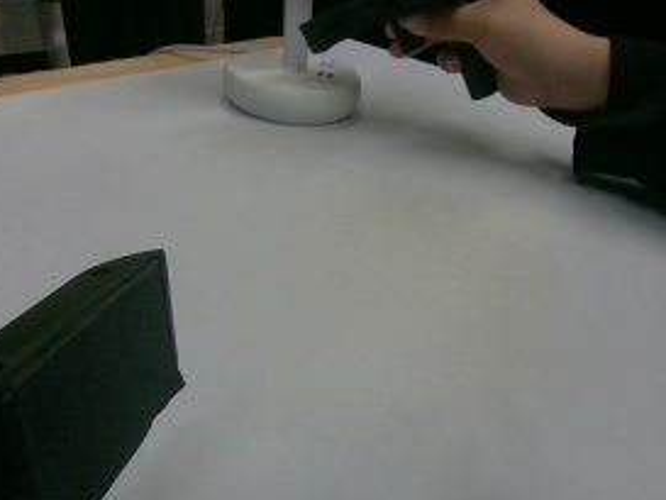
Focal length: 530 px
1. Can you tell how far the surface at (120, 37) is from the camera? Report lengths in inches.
54 inches
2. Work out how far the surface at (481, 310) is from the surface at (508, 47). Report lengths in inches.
8 inches
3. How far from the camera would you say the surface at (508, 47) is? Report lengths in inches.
14 inches
